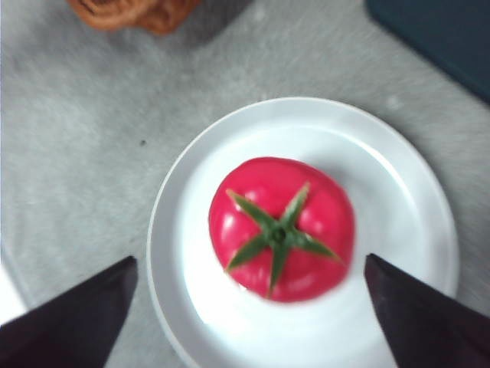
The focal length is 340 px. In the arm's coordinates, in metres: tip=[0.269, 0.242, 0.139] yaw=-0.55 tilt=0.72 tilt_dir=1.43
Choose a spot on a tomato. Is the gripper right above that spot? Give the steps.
Tomato: at (282, 228)
Spot straight below the gripper: (281, 270)
Error right in the image: about 0.000 m
Error up in the image: about 0.020 m
Image right, in the arm's axes = (cos(yaw), sin(yaw)) = (cos(-0.55), sin(-0.55)) = (0.853, -0.523)
Image up, in the arm's axes = (-sin(yaw), cos(yaw)) = (0.523, 0.853)
Move = error right * image right + error up * image up = 0.000 * (0.853, -0.523) + 0.020 * (0.523, 0.853) = (0.010, 0.017) m
Goal = tip + move = (0.269, 0.242) + (0.010, 0.017) = (0.279, 0.259) m
Distance to move = sqrt(0.010^2 + 0.017^2) = 0.01972 m
Lined up (within 0.02 m)? 0.01972 < 0.02, so yes
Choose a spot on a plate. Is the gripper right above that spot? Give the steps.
Plate: at (398, 184)
Spot straight below the gripper: (281, 270)
Error right in the image: about 0.059 m
Error up in the image: about 0.053 m
Image right, in the arm's axes = (cos(yaw), sin(yaw)) = (cos(-0.55), sin(-0.55)) = (0.853, -0.523)
Image up, in the arm's axes = (-sin(yaw), cos(yaw)) = (0.523, 0.853)
Move = error right * image right + error up * image up = 0.059 * (0.853, -0.523) + 0.053 * (0.523, 0.853) = (0.078, 0.014) m
Goal = tip + move = (0.269, 0.242) + (0.078, 0.014) = (0.347, 0.256) m
Distance to move = sqrt(0.078^2 + 0.014^2) = 0.079 m
Lined up (within 0.02 m)? 0.079 >= 0.02, so no
